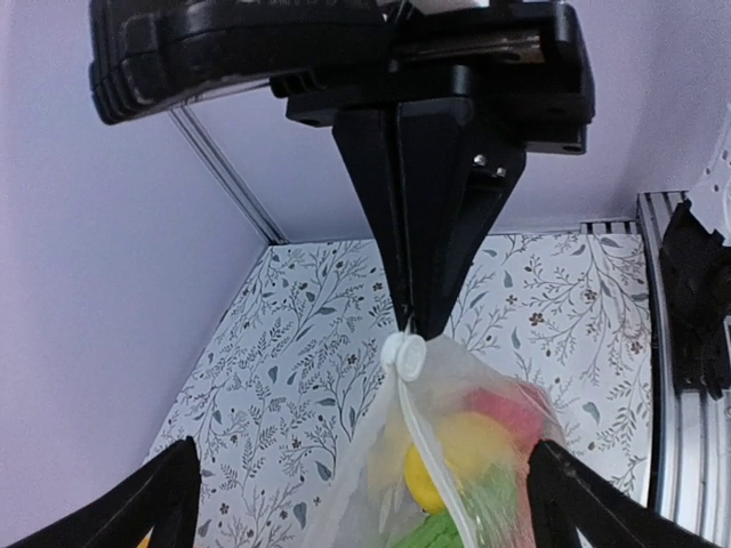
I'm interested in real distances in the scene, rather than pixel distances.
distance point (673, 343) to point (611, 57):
0.343 m.
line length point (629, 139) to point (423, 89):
0.500 m.
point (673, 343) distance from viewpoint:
0.325 m.
